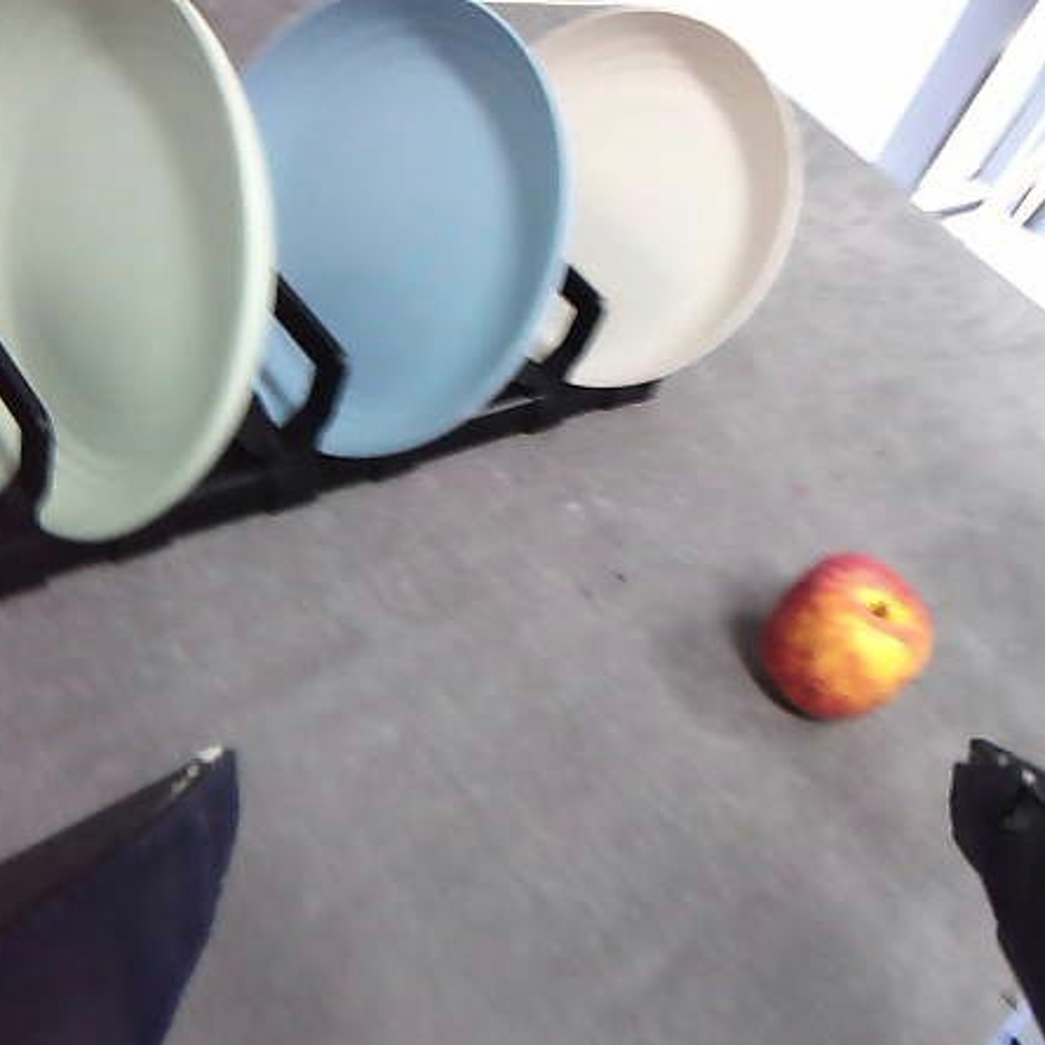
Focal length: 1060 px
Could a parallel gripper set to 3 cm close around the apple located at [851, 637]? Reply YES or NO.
NO
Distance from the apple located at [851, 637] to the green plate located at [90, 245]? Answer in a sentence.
They're about 34.6 cm apart.
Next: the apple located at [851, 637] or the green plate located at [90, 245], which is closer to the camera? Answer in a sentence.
The green plate is the nearer one.
